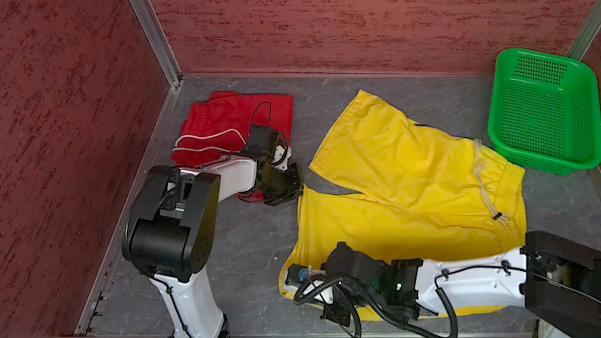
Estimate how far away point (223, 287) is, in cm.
84.6
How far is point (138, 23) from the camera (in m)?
1.082
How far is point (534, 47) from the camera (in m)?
1.184
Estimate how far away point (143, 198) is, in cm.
52.1
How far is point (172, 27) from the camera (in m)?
1.139
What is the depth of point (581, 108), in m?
1.112
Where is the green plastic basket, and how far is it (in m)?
(545, 115), 1.137 m
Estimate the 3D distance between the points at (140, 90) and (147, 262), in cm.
70.7
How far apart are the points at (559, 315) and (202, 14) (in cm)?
103.5
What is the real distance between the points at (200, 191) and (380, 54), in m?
0.792
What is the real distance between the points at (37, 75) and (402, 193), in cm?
77.3
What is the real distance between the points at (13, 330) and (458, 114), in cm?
105.8
